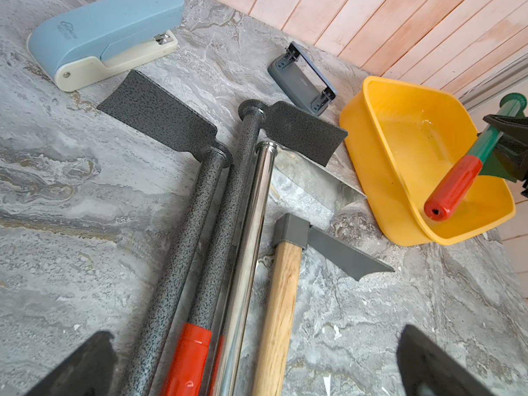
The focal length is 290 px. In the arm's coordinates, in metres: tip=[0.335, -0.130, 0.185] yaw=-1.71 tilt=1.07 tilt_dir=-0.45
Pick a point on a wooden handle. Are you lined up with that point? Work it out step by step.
Wooden handle: at (269, 378)
Where the gripper would land if it went straight down: (156, 346)
Gap right in the picture ~ 0.097 m
Gap up in the picture ~ -0.021 m
Picture right, in the arm's axes = (cos(yaw), sin(yaw)) = (cos(-1.71), sin(-1.71)) = (-0.139, -0.990)
Picture up, in the arm's axes = (-sin(yaw), cos(yaw)) = (0.990, -0.139)
Move = gap right * picture right + gap up * picture up = 0.097 * (-0.139, -0.990) + (-0.021) * (0.990, -0.139) = (-0.034, -0.093) m
New position = tip + move = (0.335, -0.130) + (-0.034, -0.093) = (0.301, -0.223) m
Distance to move = sqrt((-0.034)**2 + (-0.093)**2) = 0.099 m
Lined up (within 0.02 m)? 0.099 >= 0.02, so no
